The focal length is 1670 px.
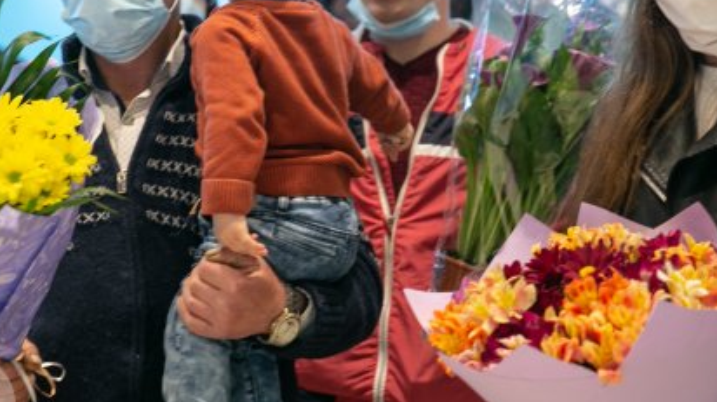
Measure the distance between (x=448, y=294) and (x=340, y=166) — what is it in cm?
43

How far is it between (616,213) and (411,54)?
1107mm

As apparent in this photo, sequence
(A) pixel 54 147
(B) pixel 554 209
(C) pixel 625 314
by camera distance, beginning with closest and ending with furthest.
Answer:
(C) pixel 625 314 → (A) pixel 54 147 → (B) pixel 554 209

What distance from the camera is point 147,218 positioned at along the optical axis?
286 centimetres

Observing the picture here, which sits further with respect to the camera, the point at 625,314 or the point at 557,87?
the point at 557,87

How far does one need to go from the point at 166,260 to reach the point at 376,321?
0.41m

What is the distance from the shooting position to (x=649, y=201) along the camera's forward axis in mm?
2726

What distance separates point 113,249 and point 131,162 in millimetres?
154

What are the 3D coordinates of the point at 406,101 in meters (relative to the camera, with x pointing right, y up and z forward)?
(0.10, 0.22, 3.64)

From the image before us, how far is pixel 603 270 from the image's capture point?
2.33 m

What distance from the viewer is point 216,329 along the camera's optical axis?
2722 mm

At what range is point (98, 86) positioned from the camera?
305cm

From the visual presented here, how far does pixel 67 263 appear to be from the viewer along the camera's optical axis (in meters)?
2.90

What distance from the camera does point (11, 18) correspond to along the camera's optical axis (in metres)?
11.0

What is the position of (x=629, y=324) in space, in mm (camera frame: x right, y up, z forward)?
(360, -165, 2219)

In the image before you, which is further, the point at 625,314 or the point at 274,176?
the point at 274,176

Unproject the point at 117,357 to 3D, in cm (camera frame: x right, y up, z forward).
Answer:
(-41, -26, 284)

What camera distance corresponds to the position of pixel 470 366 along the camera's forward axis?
90.2 inches

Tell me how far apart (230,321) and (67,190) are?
33 centimetres

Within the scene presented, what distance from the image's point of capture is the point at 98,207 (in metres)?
2.89

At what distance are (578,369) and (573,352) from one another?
0.10 ft

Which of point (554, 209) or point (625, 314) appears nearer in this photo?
point (625, 314)

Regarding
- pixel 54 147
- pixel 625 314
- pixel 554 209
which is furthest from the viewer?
pixel 554 209
